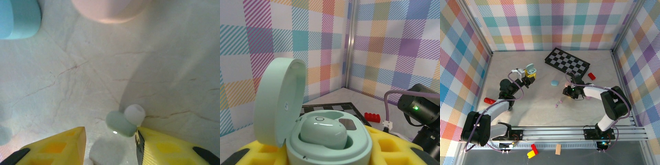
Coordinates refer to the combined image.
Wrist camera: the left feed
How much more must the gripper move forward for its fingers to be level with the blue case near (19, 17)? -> about 3.9 centimetres
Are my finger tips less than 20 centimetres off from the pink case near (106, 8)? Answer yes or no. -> yes
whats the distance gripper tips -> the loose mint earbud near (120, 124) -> about 1.0 centimetres
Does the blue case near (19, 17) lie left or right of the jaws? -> left
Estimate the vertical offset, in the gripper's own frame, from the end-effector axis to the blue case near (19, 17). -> up by 7.2 centimetres
